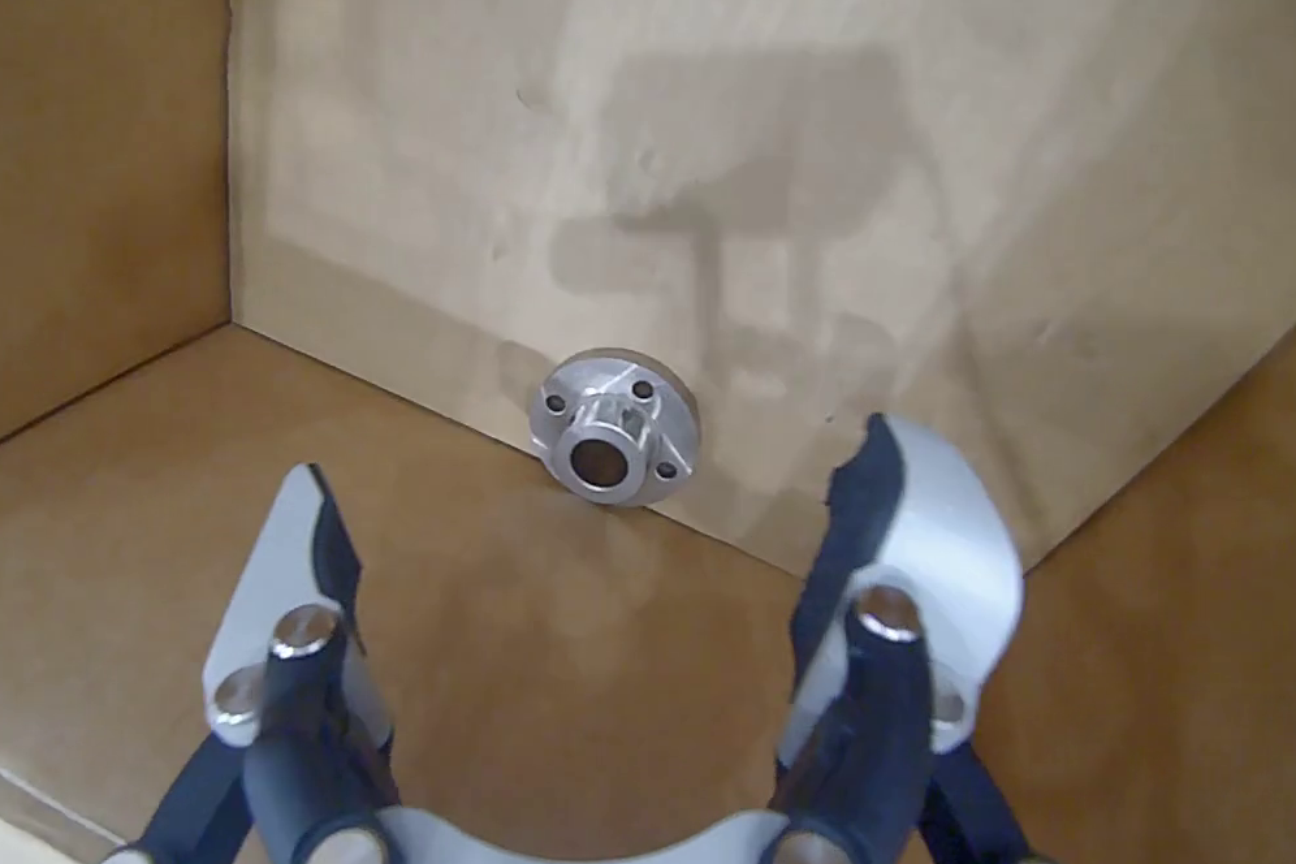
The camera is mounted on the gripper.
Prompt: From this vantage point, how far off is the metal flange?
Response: 0.191 meters

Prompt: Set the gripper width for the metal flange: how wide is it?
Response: 0.056 meters

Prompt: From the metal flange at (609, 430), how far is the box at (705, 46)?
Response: 0.104 meters

